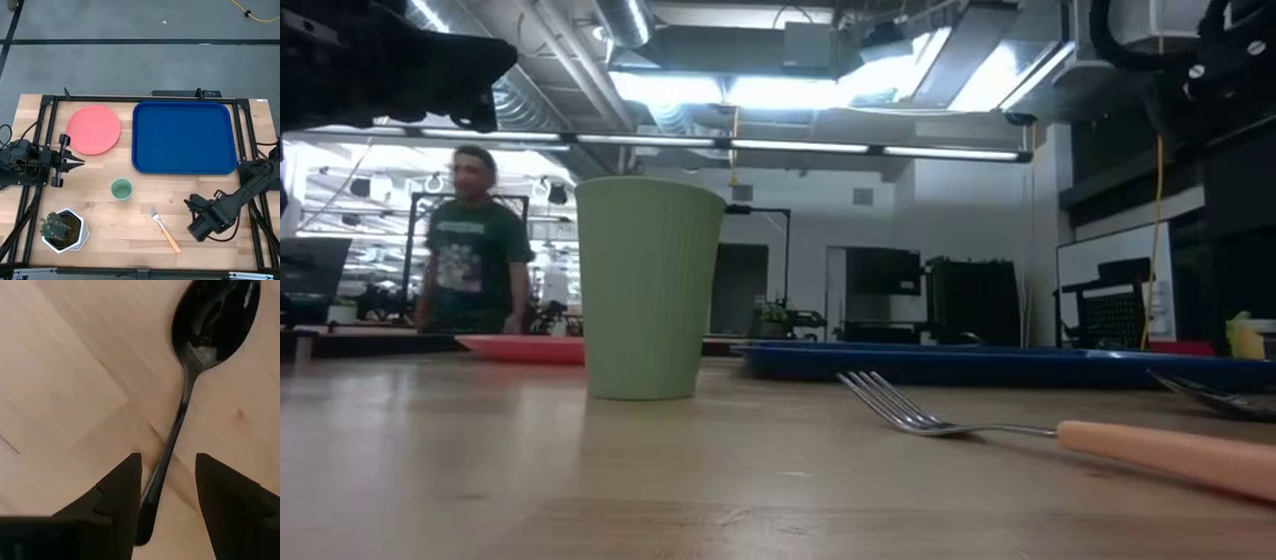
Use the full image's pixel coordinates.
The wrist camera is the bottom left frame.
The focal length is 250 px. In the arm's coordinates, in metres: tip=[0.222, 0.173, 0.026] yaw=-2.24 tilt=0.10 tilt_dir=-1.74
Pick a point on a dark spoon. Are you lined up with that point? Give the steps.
Dark spoon: pixel (210, 326)
Spot straight below the gripper: (159, 433)
Error right in the image: about 0.023 m
Error up in the image: about 0.056 m
Image right, in the arm's axes = (cos(yaw), sin(yaw)) = (cos(-2.24), sin(-2.24)) = (-0.620, -0.784)
Image up, in the arm's axes = (-sin(yaw), cos(yaw)) = (0.784, -0.620)
Move = error right * image right + error up * image up = 0.023 * (-0.620, -0.784) + 0.056 * (0.784, -0.620) = (0.030, -0.053) m
Goal = tip + move = (0.222, 0.173) + (0.030, -0.053) = (0.252, 0.120) m
Distance to move = sqrt(0.030^2 + (-0.053)^2) = 0.061 m
Lined up (within 0.02 m)? 0.061 >= 0.02, so no
